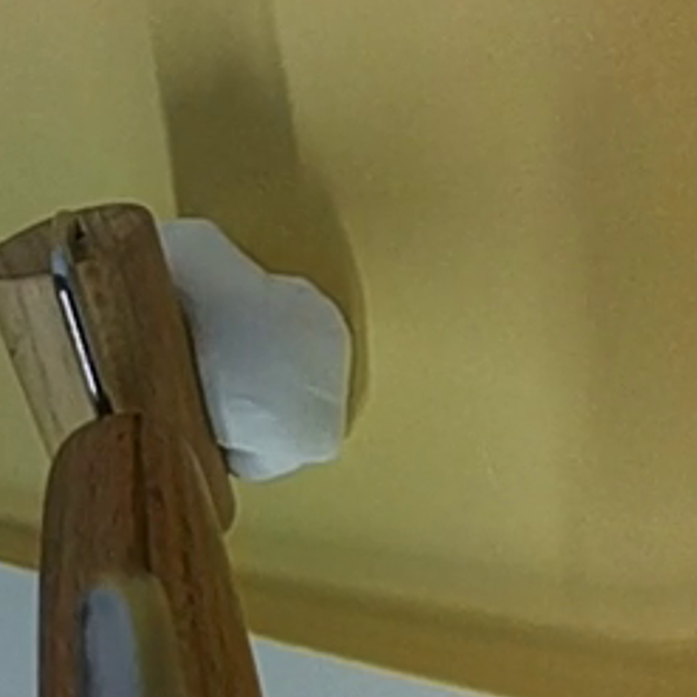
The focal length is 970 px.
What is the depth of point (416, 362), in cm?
17.2
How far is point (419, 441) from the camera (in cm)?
17.8
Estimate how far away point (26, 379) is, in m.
0.15
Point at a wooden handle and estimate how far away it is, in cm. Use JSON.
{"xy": [134, 325], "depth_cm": 14.3}
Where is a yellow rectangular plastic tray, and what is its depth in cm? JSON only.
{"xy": [424, 21], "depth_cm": 14.5}
